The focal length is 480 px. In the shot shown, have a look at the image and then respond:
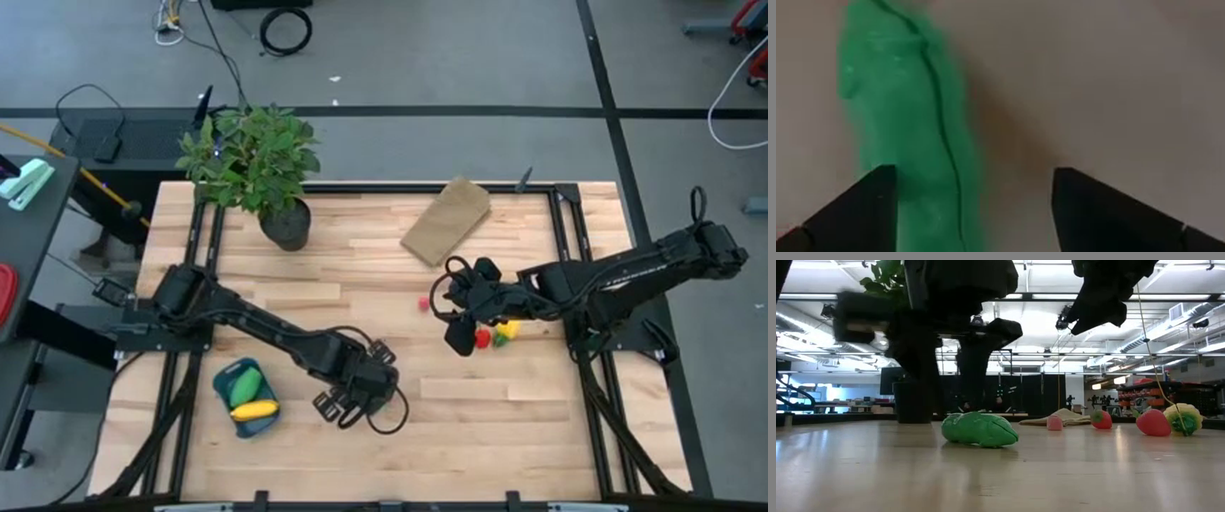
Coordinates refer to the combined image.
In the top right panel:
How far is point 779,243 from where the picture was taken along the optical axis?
0.213 ft

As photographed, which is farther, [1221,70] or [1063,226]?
[1221,70]

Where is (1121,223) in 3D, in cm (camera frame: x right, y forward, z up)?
(1.9, 8.0, -1.5)

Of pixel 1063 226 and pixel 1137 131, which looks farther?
pixel 1137 131

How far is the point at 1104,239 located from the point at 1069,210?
0.015m

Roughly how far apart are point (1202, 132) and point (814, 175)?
11.2 cm

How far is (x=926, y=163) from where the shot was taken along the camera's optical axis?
11.5 cm

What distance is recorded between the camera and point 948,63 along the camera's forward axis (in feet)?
0.411

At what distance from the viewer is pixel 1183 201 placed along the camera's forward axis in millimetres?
142

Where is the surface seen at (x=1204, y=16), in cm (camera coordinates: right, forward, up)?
(5.3, 13.3, 2.9)

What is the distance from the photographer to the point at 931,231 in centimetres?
11.8

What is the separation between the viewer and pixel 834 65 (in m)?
0.135

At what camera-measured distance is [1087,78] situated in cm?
13.6

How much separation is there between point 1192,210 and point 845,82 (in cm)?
10.2

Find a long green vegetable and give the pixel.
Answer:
[907,193]

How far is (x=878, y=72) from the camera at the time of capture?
0.374ft
